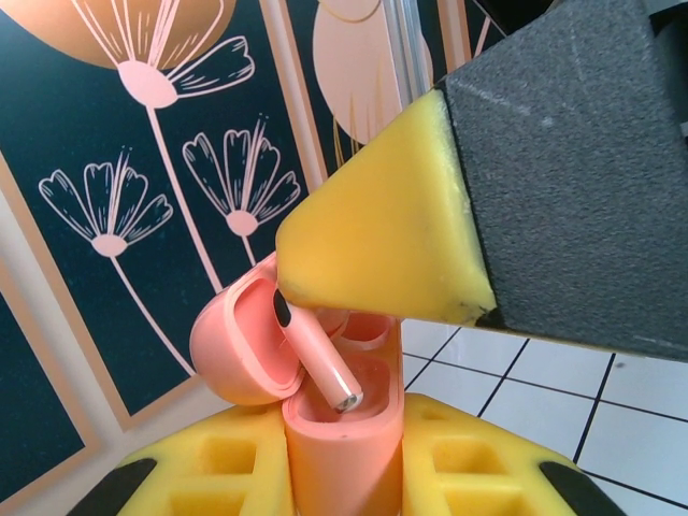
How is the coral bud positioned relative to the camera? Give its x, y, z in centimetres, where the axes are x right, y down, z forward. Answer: (-0.4, 1.8, 7.3)
